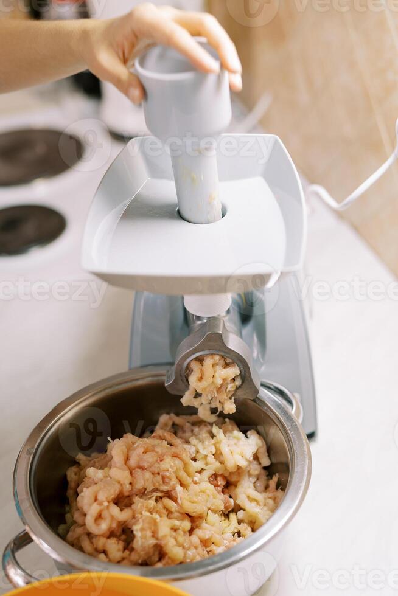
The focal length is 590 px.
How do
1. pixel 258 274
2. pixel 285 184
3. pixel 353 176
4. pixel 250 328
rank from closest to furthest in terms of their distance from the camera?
pixel 258 274 < pixel 285 184 < pixel 250 328 < pixel 353 176

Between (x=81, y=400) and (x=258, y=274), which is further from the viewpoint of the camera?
(x=81, y=400)

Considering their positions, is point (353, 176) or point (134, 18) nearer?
point (134, 18)

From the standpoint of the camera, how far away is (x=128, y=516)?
54 centimetres

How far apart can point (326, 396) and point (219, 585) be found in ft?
1.14

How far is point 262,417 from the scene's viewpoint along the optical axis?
0.62m

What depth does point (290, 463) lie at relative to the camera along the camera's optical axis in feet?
1.79

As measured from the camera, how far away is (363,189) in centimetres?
75

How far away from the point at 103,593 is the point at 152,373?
0.77 feet

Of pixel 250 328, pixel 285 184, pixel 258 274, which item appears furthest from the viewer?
pixel 250 328

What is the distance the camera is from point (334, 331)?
0.89m

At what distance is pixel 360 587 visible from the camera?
60cm

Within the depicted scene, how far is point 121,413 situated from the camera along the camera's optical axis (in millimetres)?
663

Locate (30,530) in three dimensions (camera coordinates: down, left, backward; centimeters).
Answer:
(19, 14, -50)

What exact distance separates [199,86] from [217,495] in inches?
15.1

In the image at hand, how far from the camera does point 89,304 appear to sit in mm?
977

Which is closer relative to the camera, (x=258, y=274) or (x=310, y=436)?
(x=258, y=274)

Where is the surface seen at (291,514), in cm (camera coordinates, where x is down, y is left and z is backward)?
(18, -8, -49)

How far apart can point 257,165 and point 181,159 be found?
0.12 m

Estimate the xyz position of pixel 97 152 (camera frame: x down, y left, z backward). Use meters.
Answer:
(-0.31, 0.22, -1.27)

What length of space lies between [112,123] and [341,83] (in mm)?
500

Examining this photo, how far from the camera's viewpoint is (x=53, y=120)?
4.62 feet

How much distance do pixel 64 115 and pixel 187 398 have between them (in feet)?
3.39
